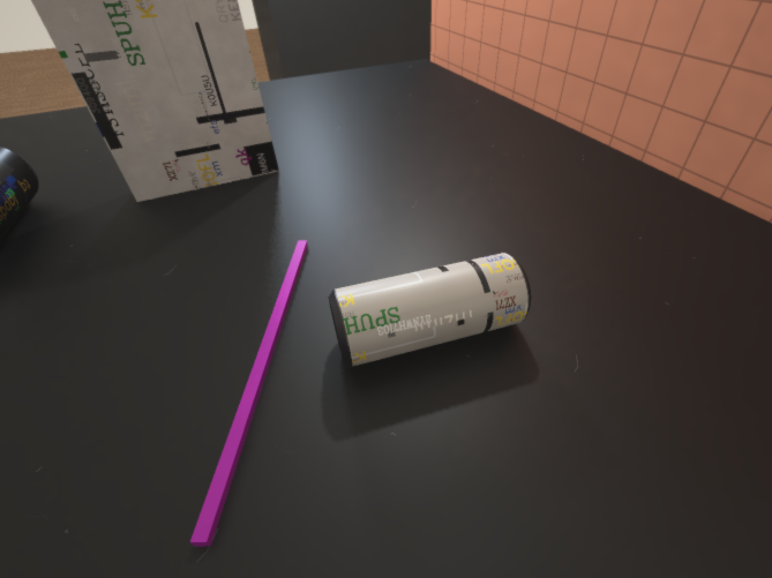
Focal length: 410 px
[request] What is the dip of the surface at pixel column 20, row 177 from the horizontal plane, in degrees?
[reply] 81°.
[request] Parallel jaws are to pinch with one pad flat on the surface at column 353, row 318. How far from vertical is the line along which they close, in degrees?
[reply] 35°.
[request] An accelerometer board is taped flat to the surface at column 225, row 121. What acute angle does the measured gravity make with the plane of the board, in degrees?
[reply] 0°.
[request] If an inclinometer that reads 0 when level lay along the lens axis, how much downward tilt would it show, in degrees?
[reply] 42°.
